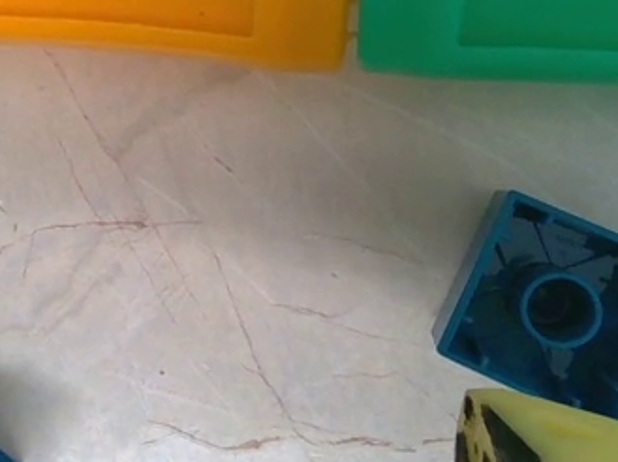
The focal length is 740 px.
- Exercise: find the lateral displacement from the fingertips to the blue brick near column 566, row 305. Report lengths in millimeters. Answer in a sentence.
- That's 65 mm right.
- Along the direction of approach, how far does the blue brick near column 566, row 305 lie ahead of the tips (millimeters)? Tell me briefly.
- 39 mm from the fingertips.
